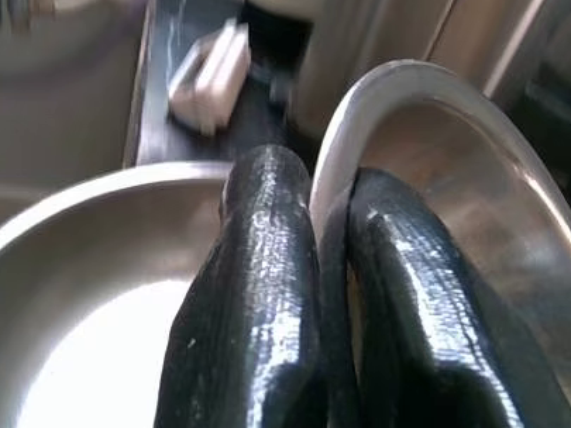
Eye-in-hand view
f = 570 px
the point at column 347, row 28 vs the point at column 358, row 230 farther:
the point at column 347, row 28
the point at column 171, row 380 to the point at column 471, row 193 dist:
13.6 centimetres
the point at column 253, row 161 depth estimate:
9.1 centimetres
